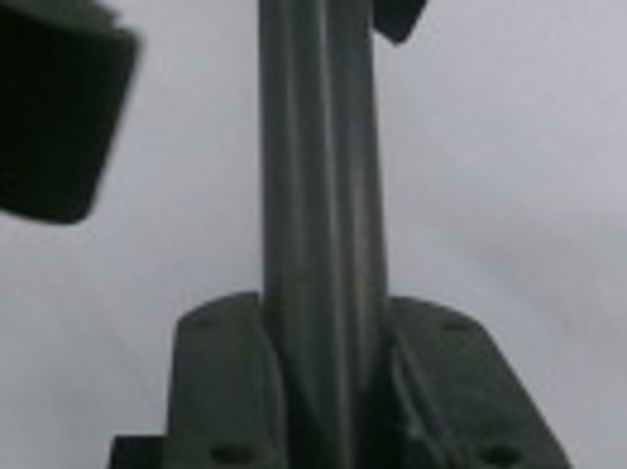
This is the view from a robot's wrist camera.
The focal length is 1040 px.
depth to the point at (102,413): 9.4 in
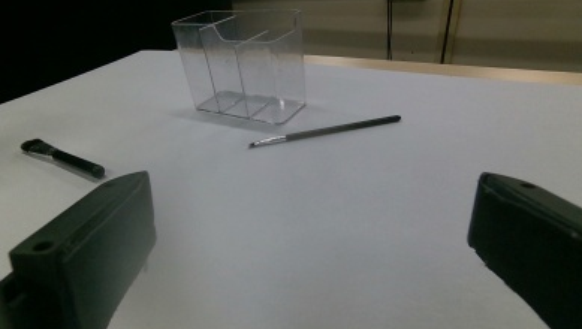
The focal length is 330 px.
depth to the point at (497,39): 49.9 in
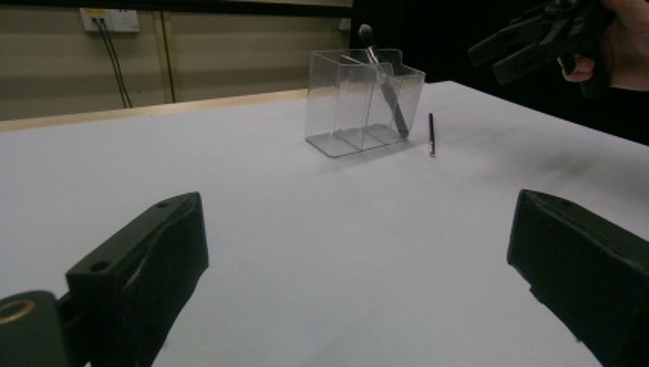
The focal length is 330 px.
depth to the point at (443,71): 46.3 in
